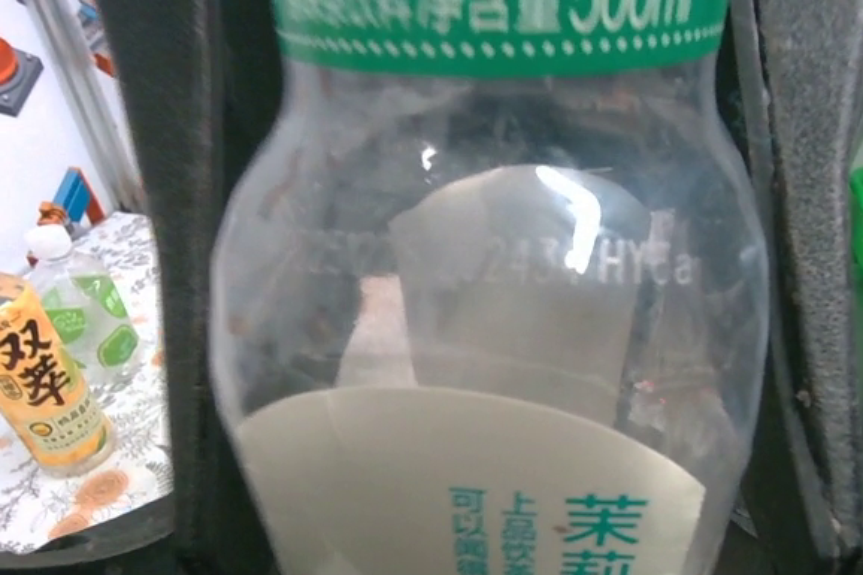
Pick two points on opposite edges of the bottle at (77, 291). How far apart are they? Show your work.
Physical size ≈ 16.6 cm
Edges: (44, 225), (121, 379)
Size in the image = √((121 − 44)² + (379 − 225)²) = 172 px
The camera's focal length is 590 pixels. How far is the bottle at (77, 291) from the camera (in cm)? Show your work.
Distance = focal length × physical size / size in the image = 590 × 16.6 / 172 = 56.9 cm
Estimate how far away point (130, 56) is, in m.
0.070
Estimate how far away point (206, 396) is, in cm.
6.7
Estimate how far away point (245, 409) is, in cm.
6.3
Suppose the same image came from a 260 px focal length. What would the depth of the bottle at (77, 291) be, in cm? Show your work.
Distance = focal length × physical size / size in the image = 260 × 16.6 / 172 = 25.1 cm
